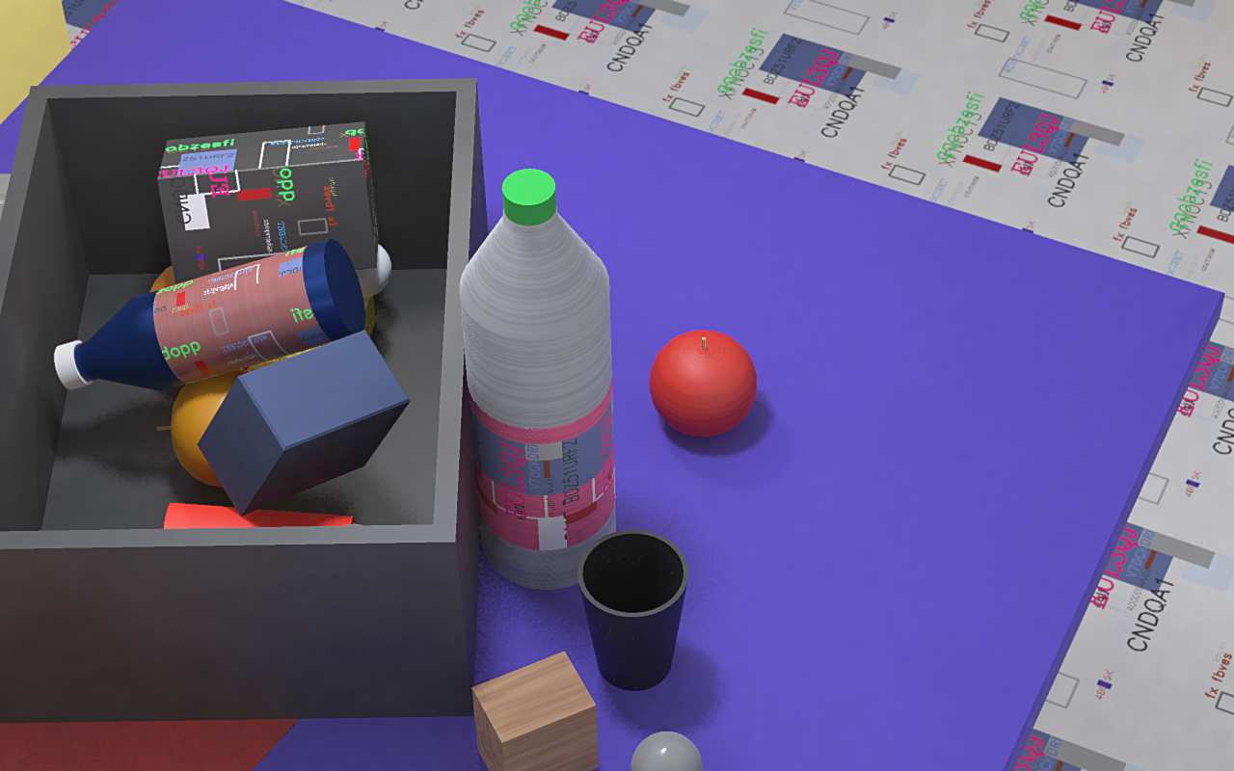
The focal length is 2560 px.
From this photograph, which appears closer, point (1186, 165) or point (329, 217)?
point (329, 217)

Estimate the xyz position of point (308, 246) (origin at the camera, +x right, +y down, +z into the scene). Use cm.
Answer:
(-19.6, -8.8, 162.0)

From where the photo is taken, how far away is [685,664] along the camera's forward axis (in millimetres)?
1595

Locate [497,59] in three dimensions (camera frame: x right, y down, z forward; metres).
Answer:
(-0.157, -0.429, 3.360)

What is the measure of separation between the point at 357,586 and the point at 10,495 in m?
0.260

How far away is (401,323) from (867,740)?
46.6cm

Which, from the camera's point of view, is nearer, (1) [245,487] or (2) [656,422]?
(1) [245,487]

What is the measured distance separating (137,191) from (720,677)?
54.0 centimetres

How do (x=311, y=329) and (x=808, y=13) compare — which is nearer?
(x=311, y=329)

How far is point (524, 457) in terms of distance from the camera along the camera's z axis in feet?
5.061

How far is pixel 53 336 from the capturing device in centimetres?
171.6

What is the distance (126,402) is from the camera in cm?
174.8

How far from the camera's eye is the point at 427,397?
1.746 m

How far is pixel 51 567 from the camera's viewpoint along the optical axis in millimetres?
1460

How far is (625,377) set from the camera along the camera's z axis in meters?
1.761

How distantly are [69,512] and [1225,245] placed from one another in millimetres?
1814

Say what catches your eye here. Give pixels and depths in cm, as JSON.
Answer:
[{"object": "cup", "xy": [633, 587], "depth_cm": 158.3}]

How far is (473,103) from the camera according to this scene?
1.698 meters
